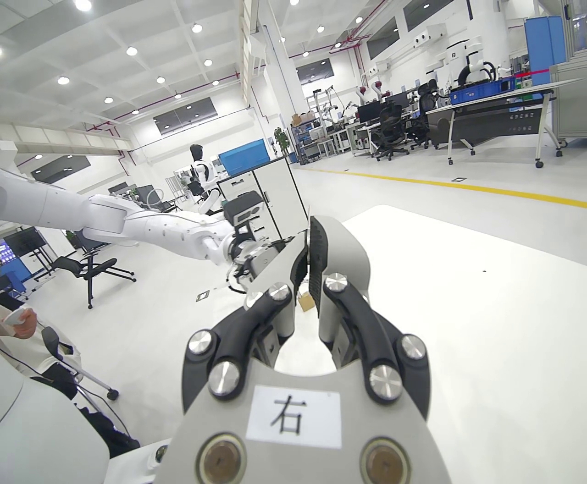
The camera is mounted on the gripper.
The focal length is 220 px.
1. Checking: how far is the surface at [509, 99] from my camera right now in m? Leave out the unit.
2.26
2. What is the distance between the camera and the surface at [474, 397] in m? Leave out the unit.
0.21
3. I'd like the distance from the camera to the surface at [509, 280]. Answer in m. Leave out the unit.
0.31
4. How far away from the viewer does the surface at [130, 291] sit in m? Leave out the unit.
3.36
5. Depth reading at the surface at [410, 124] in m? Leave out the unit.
4.94
